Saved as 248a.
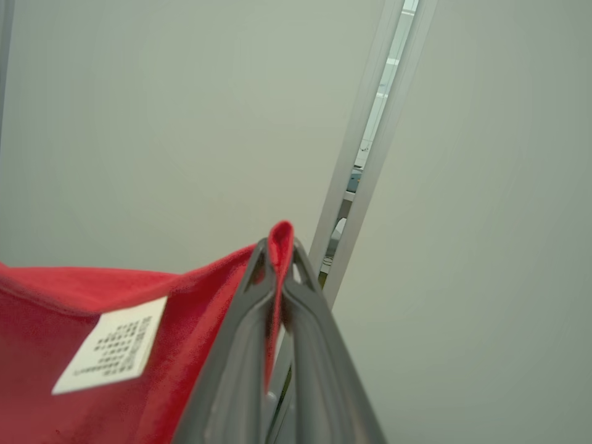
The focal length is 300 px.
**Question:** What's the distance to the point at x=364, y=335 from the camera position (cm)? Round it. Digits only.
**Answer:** 68

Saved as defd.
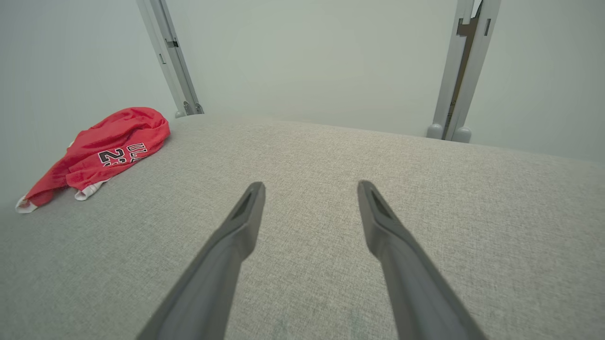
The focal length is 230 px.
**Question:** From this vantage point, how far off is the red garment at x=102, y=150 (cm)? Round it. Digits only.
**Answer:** 35

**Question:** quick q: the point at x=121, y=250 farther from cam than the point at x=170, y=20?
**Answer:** no

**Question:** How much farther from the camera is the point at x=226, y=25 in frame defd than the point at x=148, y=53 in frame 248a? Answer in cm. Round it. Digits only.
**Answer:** 12

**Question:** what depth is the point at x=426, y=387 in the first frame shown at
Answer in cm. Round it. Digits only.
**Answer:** 66

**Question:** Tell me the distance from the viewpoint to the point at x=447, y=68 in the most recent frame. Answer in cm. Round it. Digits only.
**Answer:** 59

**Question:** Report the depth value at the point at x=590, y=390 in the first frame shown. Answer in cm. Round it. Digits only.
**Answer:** 60

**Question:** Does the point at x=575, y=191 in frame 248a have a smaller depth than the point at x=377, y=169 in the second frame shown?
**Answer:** no

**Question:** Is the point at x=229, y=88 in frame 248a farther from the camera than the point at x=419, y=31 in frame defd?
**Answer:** yes

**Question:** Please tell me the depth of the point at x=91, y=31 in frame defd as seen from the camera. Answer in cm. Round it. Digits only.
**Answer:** 65

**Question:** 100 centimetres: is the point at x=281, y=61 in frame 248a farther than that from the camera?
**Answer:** no

